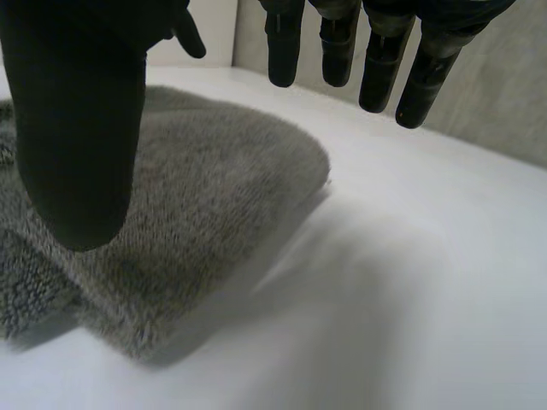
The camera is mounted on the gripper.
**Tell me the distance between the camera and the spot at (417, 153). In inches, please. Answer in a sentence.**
Looking through the camera, the spot at (417, 153) is about 19.2 inches away.

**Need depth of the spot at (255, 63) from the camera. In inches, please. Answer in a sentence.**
From the look of it, the spot at (255, 63) is 33.7 inches from the camera.

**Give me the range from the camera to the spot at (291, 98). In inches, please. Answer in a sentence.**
The z-distance from the camera to the spot at (291, 98) is 26.3 inches.

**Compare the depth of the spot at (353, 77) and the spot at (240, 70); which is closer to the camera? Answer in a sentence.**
In the depth comparison of the spot at (353, 77) and the spot at (240, 70), the closer one is the spot at (353, 77).

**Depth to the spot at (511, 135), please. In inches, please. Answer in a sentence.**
From the viewpoint of this photo, the spot at (511, 135) is 20.9 inches away.

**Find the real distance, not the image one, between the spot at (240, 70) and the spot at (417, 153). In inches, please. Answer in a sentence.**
The estimated distance from the spot at (417, 153) to the spot at (240, 70) is 21.1 inches.

